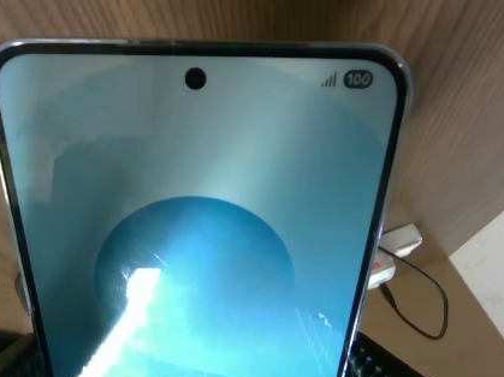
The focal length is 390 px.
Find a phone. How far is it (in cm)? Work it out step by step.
Location: (196, 154)
Edges: (15, 234), (378, 237)
Size in pixels = sqrt((378 - 15)^2 + (237 - 234)^2) = 363 px
Actual size ≈ 7.1 cm
Depth = focal length * actual size / size in pixels = 390 * 7.1 / 363 = 7.6 cm
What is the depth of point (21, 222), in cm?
7.6
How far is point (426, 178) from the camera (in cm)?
42.4
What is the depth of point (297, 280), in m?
0.079
